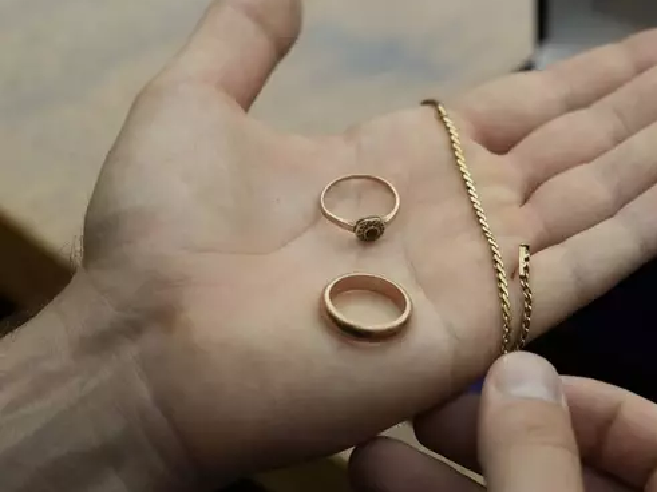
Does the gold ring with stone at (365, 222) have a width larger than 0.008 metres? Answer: Yes
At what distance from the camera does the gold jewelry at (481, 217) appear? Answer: Around 0.474 metres
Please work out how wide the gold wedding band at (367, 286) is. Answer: Around 0.022 metres
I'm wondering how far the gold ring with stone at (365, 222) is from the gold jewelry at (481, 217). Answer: Around 0.033 metres
